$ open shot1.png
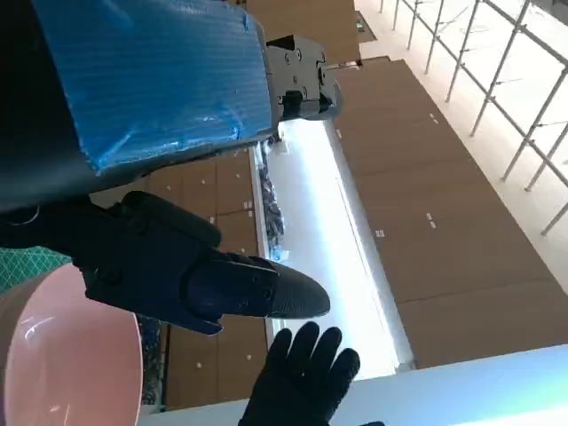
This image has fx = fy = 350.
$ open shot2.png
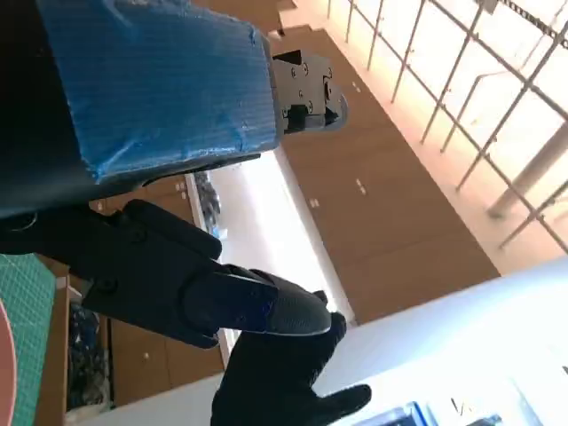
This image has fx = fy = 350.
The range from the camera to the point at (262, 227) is 2.71 metres.
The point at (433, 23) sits 3.34 metres from the camera.
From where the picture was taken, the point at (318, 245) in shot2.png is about 2.50 metres away.
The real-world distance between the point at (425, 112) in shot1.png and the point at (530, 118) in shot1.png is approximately 0.95 metres.
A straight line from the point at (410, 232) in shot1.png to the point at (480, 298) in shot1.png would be 0.62 metres long.
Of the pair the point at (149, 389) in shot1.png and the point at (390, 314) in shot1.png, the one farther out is the point at (390, 314) in shot1.png.
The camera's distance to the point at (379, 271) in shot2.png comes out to 2.34 metres.
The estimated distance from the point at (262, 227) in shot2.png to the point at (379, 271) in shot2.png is 0.93 metres.
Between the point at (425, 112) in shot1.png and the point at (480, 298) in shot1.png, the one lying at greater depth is the point at (425, 112) in shot1.png.
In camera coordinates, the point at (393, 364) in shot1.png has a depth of 2.15 metres.
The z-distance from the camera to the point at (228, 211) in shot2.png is 2.81 metres.
